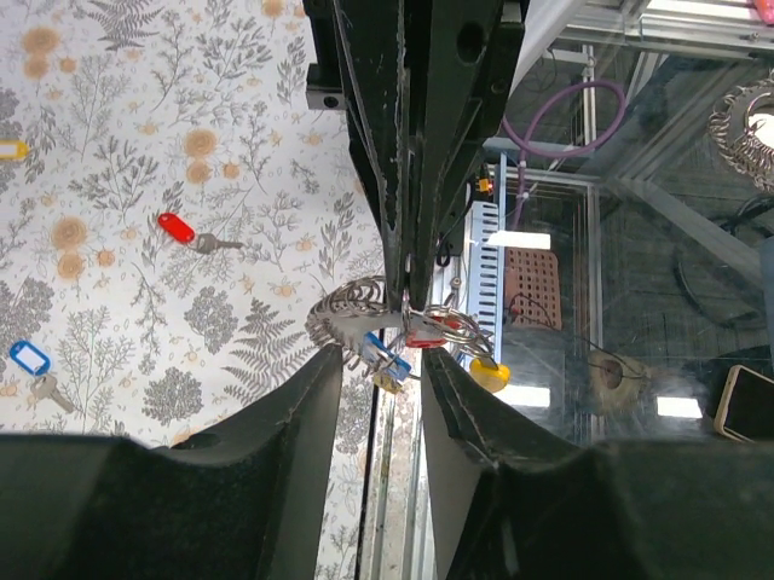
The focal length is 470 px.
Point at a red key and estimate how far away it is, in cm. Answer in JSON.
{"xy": [171, 222], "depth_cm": 53.5}
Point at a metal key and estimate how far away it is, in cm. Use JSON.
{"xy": [206, 244], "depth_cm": 53.6}
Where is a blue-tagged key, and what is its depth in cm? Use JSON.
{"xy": [371, 351], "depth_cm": 18.0}
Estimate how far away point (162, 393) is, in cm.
49.1
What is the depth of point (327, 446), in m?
0.123
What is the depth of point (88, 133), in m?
0.570
